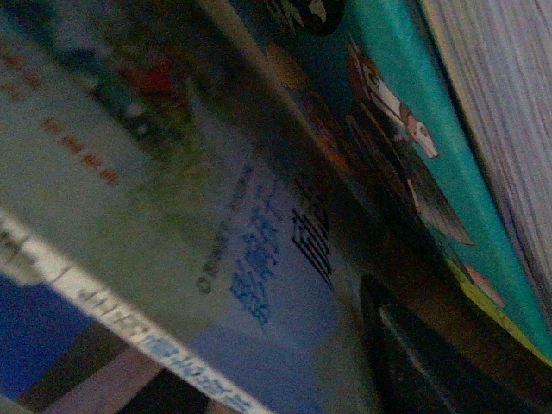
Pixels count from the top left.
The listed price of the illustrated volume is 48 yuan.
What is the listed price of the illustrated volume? The listed price of the illustrated volume is 48 yuan.
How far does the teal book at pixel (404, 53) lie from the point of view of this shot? About 6 centimeters.
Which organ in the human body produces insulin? The pancreas
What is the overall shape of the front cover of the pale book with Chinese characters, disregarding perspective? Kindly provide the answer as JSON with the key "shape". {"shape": "rectangular"}
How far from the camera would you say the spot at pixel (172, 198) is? Close to 6 centimeters.
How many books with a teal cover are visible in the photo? There is one book with a teal cover visible.
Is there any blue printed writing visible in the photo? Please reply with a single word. Yes
